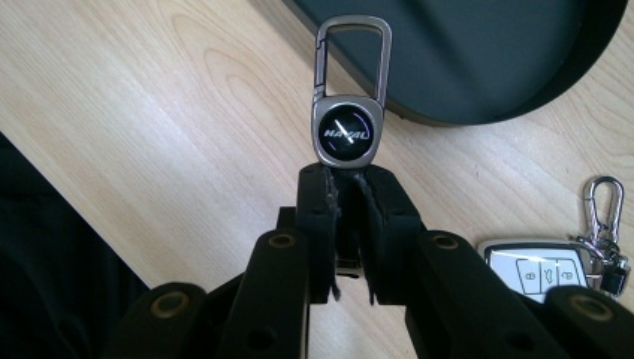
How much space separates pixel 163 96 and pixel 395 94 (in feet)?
0.485

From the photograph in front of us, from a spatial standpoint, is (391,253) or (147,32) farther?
(147,32)

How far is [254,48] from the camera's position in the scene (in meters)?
0.204

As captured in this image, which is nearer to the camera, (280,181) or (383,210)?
(383,210)

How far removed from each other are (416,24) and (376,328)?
0.196 metres

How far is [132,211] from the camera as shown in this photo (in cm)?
21.7

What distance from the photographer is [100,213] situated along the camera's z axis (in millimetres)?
219

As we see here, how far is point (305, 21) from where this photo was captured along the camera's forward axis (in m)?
0.190

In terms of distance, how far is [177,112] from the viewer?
210 mm

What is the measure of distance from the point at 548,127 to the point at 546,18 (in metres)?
0.065

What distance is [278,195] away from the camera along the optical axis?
0.696 ft

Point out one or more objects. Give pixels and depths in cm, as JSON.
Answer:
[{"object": "metal keychain", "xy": [350, 112], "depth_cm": 8.0}, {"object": "tray", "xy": [479, 60], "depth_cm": 19.7}, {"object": "white car key fob", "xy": [549, 272], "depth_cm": 19.5}]

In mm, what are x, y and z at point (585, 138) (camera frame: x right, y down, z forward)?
(168, -25, 201)

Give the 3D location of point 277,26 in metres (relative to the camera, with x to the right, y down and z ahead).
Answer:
(-0.024, -0.095, 0.202)

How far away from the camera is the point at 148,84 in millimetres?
209

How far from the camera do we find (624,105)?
0.651 feet

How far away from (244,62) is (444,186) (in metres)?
0.150

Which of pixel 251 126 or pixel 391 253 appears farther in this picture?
pixel 251 126
